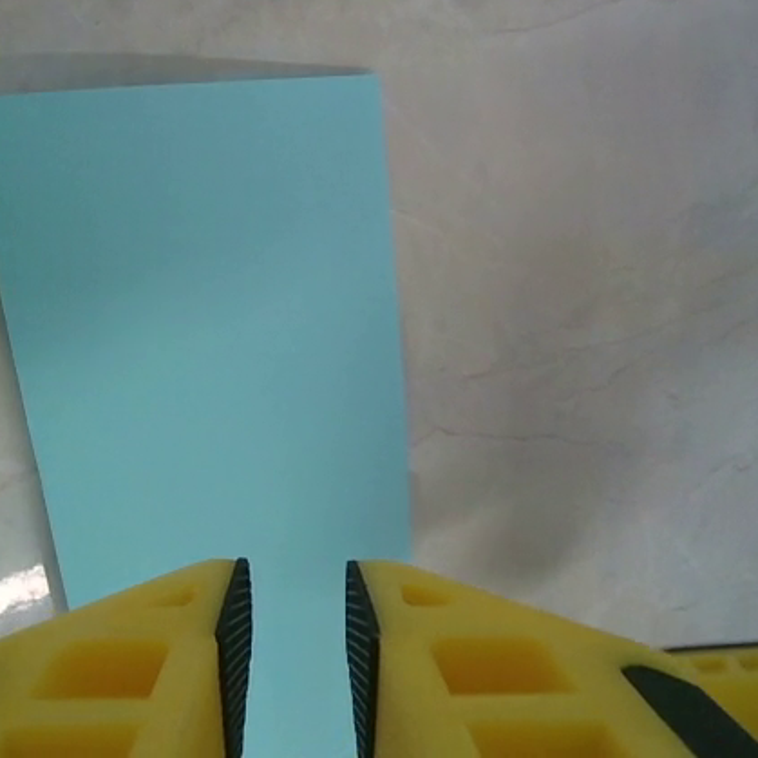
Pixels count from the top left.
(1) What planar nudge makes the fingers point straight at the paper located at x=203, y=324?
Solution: 2.0cm left and 0.5cm up, then it's aligned.
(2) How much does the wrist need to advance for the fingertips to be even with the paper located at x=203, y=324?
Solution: I'd say 7.1cm.
